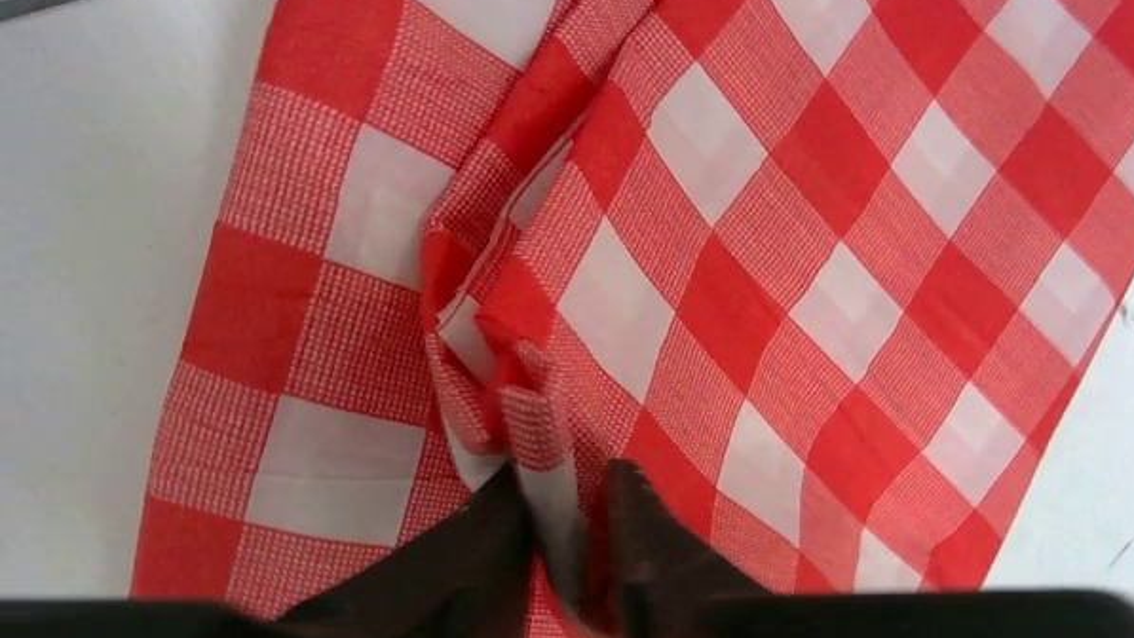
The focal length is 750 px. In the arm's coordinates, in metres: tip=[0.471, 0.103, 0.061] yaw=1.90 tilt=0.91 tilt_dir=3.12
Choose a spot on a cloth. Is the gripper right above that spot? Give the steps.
Cloth: at (774, 215)
Going straight down, the gripper lands at: (546, 458)
Error right in the image ≈ 0.066 m
Error up in the image ≈ 0.060 m
Image right, in the arm's axes = (cos(yaw), sin(yaw)) = (cos(1.90), sin(1.90)) = (-0.323, 0.946)
Image up, in the arm's axes = (-sin(yaw), cos(yaw)) = (-0.946, -0.323)
Move = error right × image right + error up × image up = 0.066 × (-0.323, 0.946) + 0.060 × (-0.946, -0.323) = (-0.078, 0.043) m
Goal = tip + move = (0.471, 0.103) + (-0.078, 0.043) = (0.393, 0.146) m
Distance to move = √((-0.078)² + 0.043²) = 0.089 m
Lined up (within 0.02 m)? 0.089 ≥ 0.02, so no
